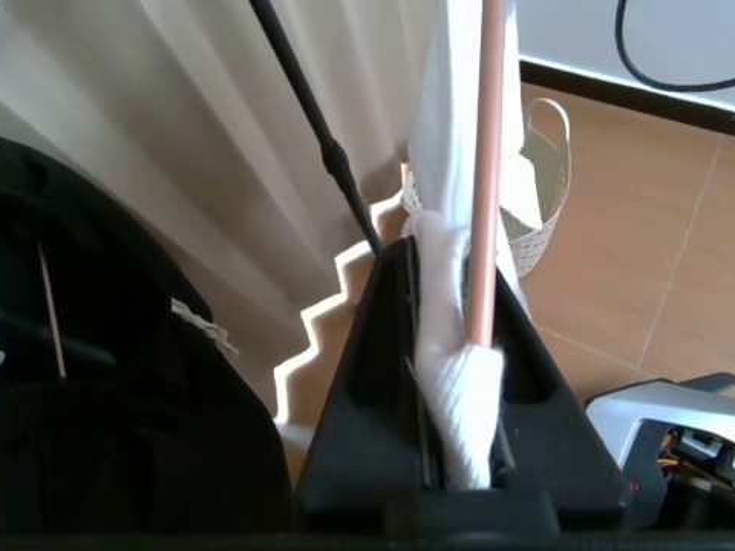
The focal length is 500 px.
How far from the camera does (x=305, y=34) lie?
0.934 metres

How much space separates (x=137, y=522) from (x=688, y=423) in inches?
37.84

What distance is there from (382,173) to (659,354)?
2.941 feet

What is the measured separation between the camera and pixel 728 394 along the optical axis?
948 mm

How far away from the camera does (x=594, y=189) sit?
1472mm

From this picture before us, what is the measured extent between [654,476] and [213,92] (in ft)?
3.521

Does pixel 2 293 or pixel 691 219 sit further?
pixel 691 219

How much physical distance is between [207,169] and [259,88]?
0.176 meters

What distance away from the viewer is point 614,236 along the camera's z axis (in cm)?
138.8

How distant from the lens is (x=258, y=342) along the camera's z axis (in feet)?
4.138

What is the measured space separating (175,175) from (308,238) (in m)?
0.484

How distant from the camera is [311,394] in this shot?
1.421 meters

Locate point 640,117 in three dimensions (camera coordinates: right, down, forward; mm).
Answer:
(881, -511, 1542)

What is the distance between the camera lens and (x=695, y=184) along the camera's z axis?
1.392 metres

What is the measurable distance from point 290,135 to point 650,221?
104.1 cm

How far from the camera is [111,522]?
1.190ft

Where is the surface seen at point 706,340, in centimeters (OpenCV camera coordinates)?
(85.8, 16.5, 119.7)

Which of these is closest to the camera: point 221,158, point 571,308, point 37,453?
point 37,453

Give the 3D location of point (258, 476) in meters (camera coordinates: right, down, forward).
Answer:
(-0.125, 0.232, 0.574)

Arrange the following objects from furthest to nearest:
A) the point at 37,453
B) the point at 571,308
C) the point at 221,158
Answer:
the point at 571,308 > the point at 221,158 > the point at 37,453

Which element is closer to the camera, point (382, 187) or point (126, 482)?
point (126, 482)

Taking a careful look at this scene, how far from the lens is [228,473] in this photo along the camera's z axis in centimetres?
53.4

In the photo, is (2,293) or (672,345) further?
(672,345)
